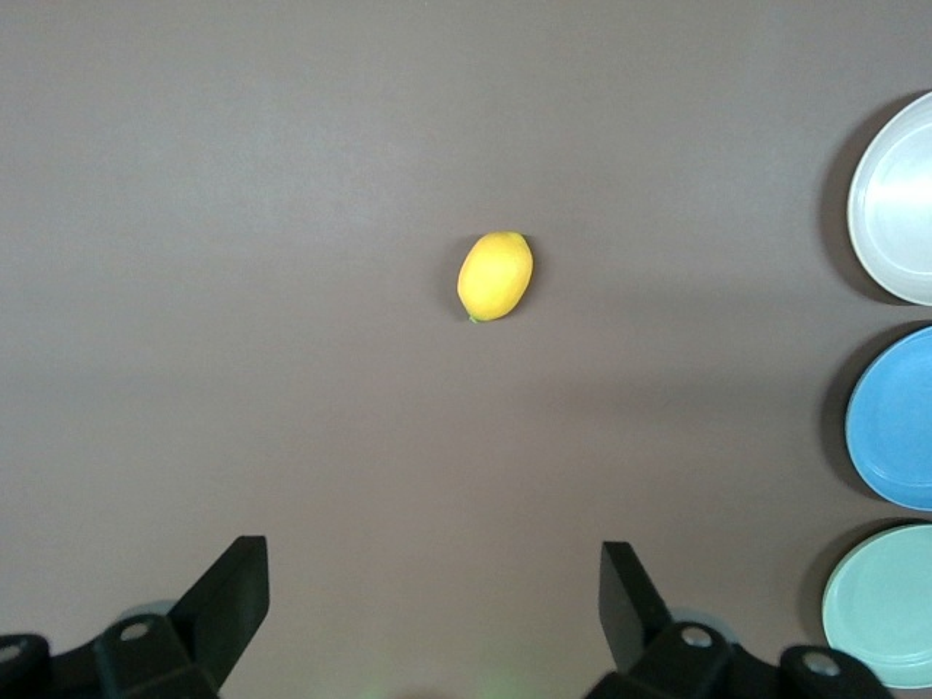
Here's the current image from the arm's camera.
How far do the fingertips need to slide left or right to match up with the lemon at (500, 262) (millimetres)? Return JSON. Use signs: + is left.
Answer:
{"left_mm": -36}
